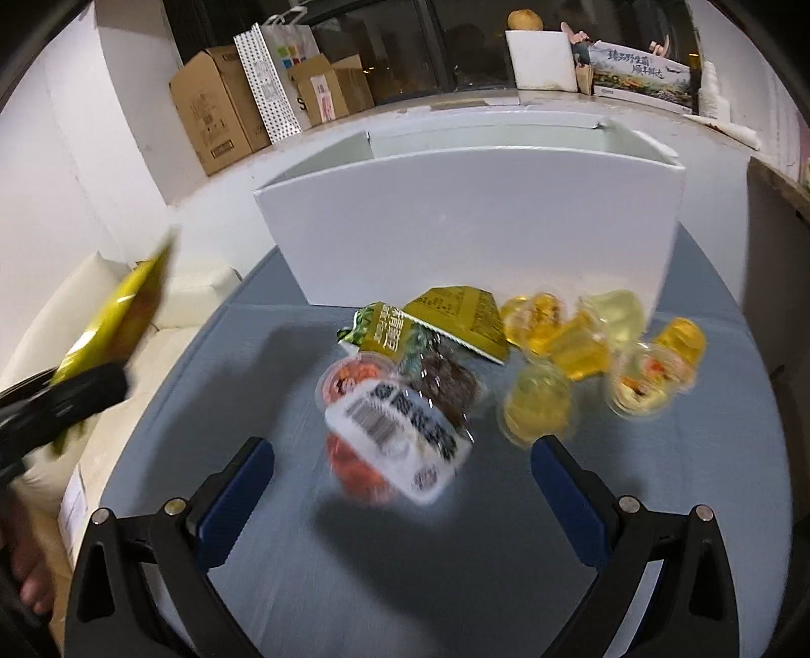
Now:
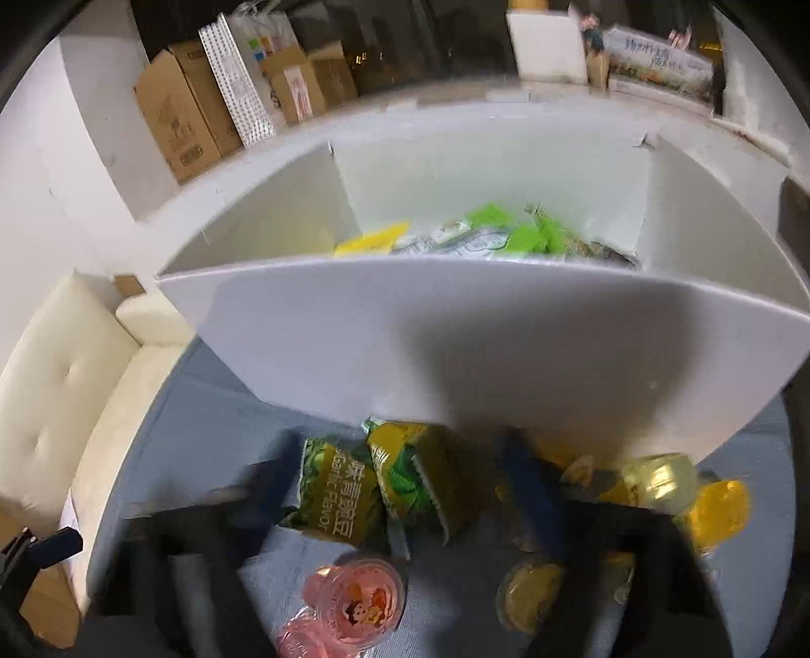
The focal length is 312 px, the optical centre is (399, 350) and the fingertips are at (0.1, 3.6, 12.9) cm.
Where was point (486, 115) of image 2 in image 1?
[486, 112]
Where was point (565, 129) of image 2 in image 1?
[541, 120]
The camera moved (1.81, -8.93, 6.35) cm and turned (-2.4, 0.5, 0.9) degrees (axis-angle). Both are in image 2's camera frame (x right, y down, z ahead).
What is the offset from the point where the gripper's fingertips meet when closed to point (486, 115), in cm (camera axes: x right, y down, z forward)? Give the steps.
Same point in image 1: (486, 112)
Lens distortion: too large to triangulate
Depth by eye: about 17.8 cm
Right of the camera: about 6.6 cm
Down from the camera: about -17.7 cm
Offset = (right, down, depth) - fingertips = (6.6, -17.7, 17.8) - (0.1, 3.6, 12.9) = (6.5, -21.3, 4.9) cm
If I closed now, would that point be between the fingertips? no
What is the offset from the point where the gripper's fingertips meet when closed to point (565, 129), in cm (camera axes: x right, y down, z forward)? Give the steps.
Same point in image 1: (541, 120)
Lens distortion: too large to triangulate
Depth by eye: about 16.1 cm
Right of the camera: about 12.2 cm
Down from the camera: about -16.2 cm
Offset = (right, down, depth) - fingertips = (12.2, -16.2, 16.1) - (0.1, 3.6, 12.9) = (12.1, -19.8, 3.2) cm
If I closed now, would that point be between the fingertips? no
